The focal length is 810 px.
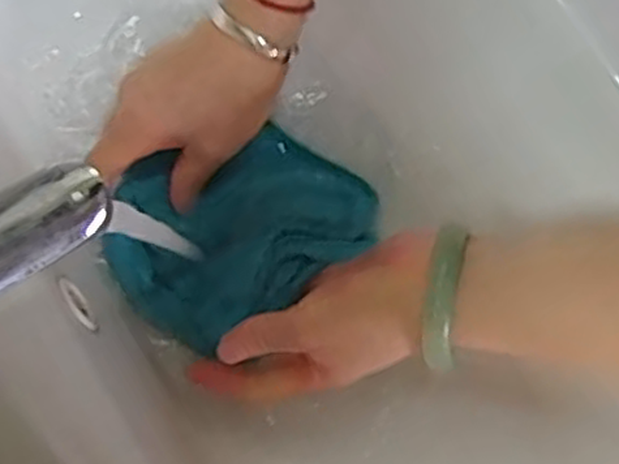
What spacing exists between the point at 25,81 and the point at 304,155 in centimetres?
16.7

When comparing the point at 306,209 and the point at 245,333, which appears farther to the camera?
the point at 306,209

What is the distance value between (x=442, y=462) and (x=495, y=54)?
23.4 cm

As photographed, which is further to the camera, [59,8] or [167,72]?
[59,8]

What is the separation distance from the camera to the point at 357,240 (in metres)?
0.465

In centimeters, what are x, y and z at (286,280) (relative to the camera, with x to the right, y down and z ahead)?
(-1.3, 2.7, 44.3)

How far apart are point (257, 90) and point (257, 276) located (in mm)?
103

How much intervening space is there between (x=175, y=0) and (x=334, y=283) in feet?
0.729

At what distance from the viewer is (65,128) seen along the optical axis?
0.475 metres

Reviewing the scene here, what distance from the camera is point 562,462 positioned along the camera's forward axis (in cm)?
40.5

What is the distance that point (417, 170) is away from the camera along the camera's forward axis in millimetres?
484

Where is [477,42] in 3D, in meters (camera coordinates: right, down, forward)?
(0.099, -0.112, 0.477)

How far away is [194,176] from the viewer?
447mm

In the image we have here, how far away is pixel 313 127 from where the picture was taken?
49.0 centimetres

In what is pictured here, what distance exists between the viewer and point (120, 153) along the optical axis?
42.0 cm

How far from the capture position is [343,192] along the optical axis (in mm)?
472

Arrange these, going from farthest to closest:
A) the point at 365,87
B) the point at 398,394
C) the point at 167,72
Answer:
the point at 365,87 > the point at 398,394 > the point at 167,72

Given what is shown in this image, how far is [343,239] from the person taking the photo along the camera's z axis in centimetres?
46.6

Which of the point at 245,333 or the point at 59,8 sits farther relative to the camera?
the point at 59,8

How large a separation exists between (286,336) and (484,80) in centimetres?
20.2

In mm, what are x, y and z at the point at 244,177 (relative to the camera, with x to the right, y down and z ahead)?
(-38, -31, 468)

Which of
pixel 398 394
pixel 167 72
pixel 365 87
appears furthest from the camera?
pixel 365 87

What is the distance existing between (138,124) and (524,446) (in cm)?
25.6
